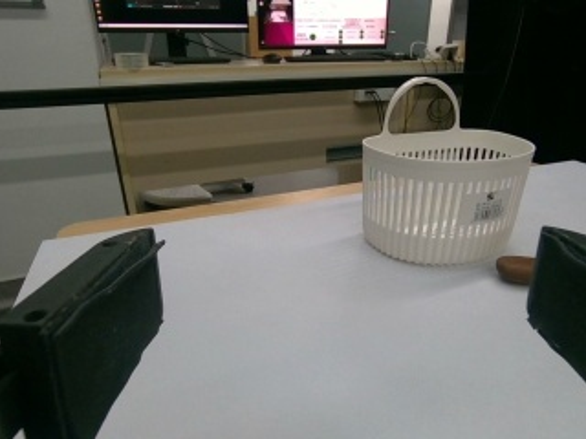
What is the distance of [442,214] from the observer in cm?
33.4

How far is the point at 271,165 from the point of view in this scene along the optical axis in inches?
63.56

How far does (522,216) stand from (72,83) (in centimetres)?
127.2

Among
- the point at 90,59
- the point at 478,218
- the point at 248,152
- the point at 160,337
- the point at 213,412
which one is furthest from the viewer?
the point at 248,152

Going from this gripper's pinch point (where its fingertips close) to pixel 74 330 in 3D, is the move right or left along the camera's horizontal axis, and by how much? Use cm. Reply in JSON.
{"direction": "left", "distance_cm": 4.6}

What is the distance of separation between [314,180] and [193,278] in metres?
1.697

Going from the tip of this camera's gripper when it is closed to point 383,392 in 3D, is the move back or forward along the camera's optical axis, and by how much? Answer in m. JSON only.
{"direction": "forward", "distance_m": 0.117}

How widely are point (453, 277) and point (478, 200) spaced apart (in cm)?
7.0

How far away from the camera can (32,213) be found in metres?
1.302

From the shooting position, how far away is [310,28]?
5.762 feet

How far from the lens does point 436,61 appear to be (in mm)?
1729

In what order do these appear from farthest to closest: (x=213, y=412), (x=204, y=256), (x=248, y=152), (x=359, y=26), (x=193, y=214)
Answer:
(x=359, y=26) → (x=248, y=152) → (x=193, y=214) → (x=204, y=256) → (x=213, y=412)

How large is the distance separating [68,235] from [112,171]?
95.2 centimetres

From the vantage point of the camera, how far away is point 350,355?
0.848 ft

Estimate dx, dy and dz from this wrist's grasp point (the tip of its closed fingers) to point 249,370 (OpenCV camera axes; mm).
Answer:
(-39, 87, 135)

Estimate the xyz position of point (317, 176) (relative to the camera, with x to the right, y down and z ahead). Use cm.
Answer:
(12.5, -21.5, 199.5)

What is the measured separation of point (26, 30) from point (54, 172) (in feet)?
1.365

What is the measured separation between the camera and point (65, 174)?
4.271ft

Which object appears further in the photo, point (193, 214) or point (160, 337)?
point (193, 214)

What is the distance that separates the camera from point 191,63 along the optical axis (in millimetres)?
1567

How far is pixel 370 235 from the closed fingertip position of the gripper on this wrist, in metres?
0.284

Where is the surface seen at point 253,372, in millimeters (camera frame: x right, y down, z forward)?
(-24, 95, 247)

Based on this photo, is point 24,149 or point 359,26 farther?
point 359,26

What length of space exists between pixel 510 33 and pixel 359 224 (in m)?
1.190

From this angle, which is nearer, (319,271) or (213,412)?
(213,412)

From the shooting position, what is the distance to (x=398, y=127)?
5.869ft

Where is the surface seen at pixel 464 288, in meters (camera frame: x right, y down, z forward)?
(0.142, 0.057, 0.326)
